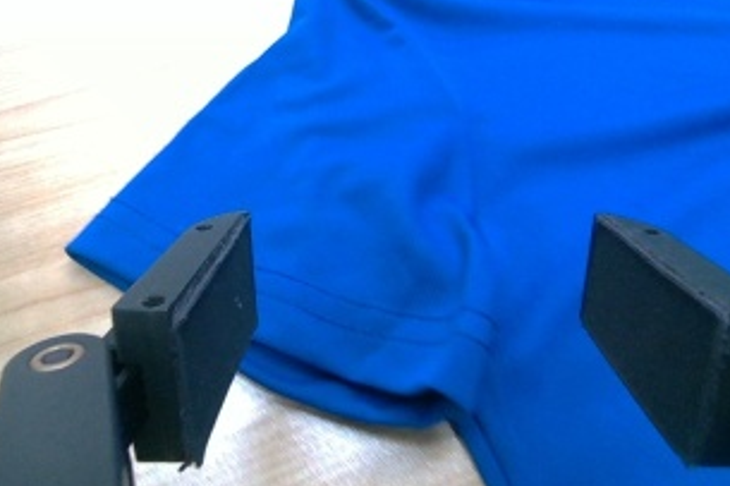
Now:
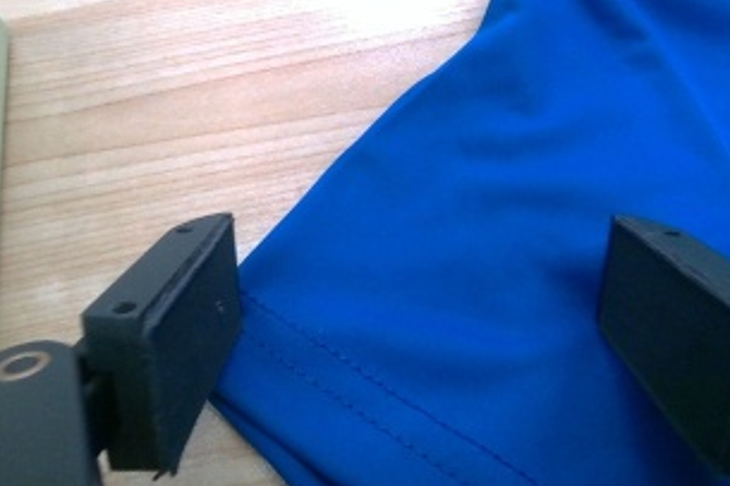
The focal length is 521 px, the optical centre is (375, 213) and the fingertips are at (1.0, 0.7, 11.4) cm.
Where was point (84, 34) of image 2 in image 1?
out of view
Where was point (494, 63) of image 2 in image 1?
[297, 55]
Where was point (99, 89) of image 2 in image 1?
[8, 98]
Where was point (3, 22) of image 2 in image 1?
out of view
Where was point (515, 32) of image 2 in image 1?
[311, 34]
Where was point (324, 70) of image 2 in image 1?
[171, 72]
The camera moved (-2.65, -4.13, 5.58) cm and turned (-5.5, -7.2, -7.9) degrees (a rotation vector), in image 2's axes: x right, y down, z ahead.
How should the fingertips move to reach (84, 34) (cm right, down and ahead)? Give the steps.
Match in image 1: out of view, so can't triangulate
Depth ≈ 13.9 cm
Right of the camera = (x − centre x) × depth / focal length = (84 − 375) × 13.9 / 521 = -7.8 cm
Down from the camera = (y − centre y) × depth / focal length = (34 − 213) × 13.9 / 521 = -4.8 cm
Offset = (right, down, depth) − fingertips = (-7.8, -4.8, 13.9) − (1.0, 0.7, 11.4) = (-8.8, -5.5, 2.5) cm
Between the fingers? no
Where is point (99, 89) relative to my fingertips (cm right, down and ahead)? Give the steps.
Match in image 1: (8, 98)
Lens distortion: small
Corrected for the turn = (8, 98) rotated by (5.5, 7.2, 7.9) degrees = (110, 12)
Shift in y = 12 − 89 = -77 px
Pixels from centre = 12 − 213 = -201 px
Depth = (focal length × move down − pixels from centre × move ahead) / shift = (521 × (-4.13) − (-201) × 5.58) / (-77) = (-2151.73 − (-1121.58)) / (-77) = -1030.15 / (-77) = 13.4 cm
Right of the camera = (x − centre x) × depth / focal length = (99 − 375) × 13.4 / 521 = -7.1 cm
Down from the camera = (y − centre y) × depth / focal length = (89 − 213) × 13.4 / 521 = -3.2 cm
Offset = (right, down, depth) − fingertips = (-7.1, -3.2, 13.4) − (1.0, 0.7, 11.4) = (-8.1, -3.9, 2.0) cm
Between the fingers? no
